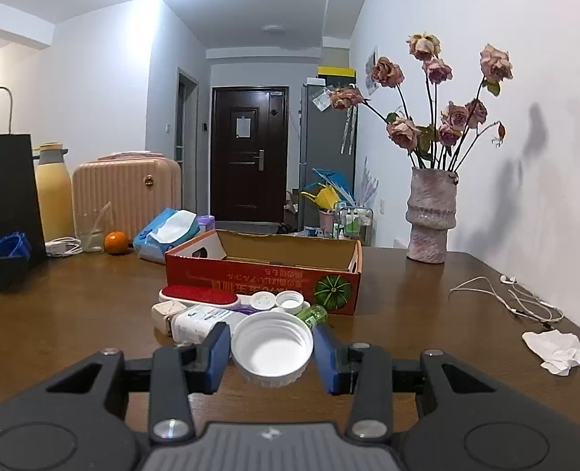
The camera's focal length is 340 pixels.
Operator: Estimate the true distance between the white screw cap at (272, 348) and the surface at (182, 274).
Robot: 43.5 centimeters.
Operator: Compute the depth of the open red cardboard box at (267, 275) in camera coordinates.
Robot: 52.3 centimeters.
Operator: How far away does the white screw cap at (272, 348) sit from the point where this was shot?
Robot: 14.6 centimeters.
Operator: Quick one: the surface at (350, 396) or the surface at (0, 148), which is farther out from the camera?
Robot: The surface at (0, 148).
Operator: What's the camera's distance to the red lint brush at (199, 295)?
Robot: 49.3 centimeters.
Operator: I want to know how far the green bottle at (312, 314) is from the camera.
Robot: 45.0 centimeters.
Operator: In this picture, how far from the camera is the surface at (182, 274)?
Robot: 54.5 centimeters.
